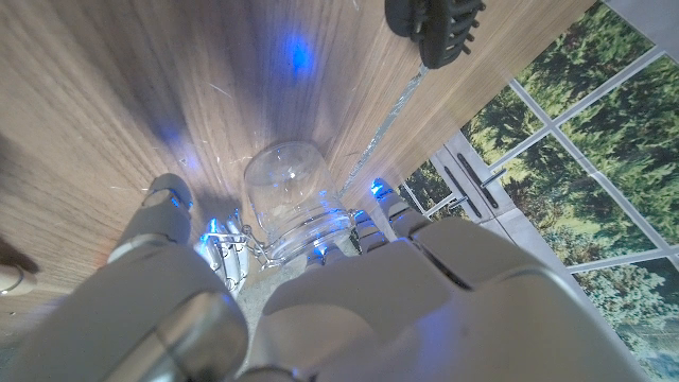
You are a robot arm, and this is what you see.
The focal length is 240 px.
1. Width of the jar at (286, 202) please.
about 66 mm
